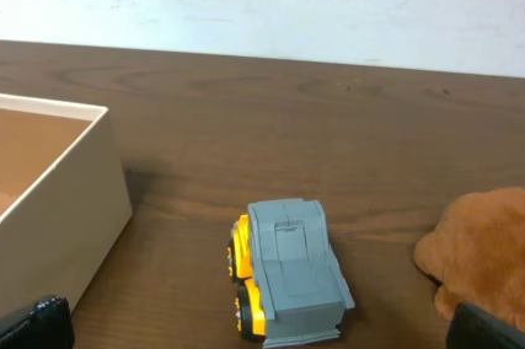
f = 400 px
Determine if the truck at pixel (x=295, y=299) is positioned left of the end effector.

Nope

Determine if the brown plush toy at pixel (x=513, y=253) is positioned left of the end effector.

Nope

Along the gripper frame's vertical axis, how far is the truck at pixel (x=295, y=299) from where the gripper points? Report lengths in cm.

The TCP, moving up or down in the gripper's frame to center on the truck at pixel (x=295, y=299), needs to go 6.9 cm down.

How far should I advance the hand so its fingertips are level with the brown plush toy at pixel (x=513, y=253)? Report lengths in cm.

The brown plush toy at pixel (x=513, y=253) is 11.8 cm ahead.

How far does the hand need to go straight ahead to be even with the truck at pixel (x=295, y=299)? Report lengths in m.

That'd be 0.093 m.

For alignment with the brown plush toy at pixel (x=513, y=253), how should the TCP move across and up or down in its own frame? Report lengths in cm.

The sideways and vertical offset from the gripper's axis to the brown plush toy at pixel (x=513, y=253) is 14.7 cm to the right and 5.8 cm down.

